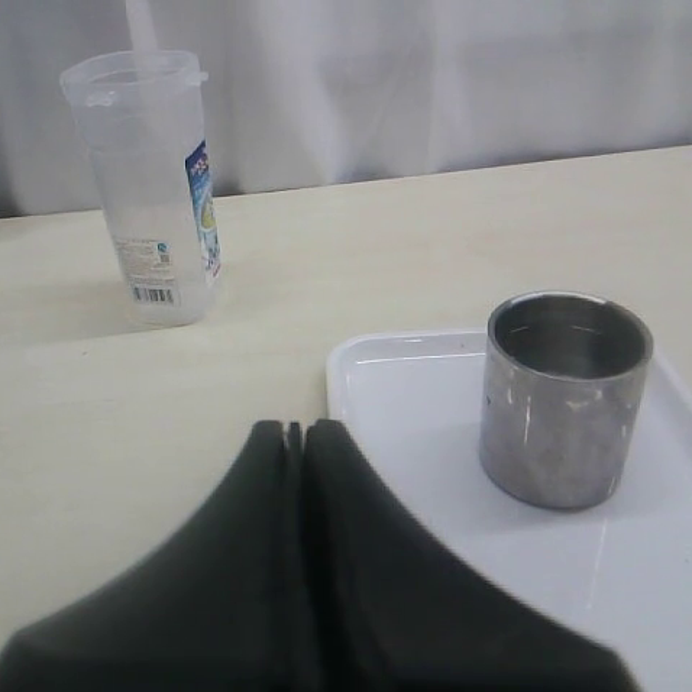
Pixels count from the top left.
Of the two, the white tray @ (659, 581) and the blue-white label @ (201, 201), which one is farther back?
The blue-white label
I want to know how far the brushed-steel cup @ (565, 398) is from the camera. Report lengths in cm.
~30 centimetres
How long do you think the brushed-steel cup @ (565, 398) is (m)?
~0.10 metres
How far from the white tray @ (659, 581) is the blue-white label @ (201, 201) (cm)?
~33 centimetres
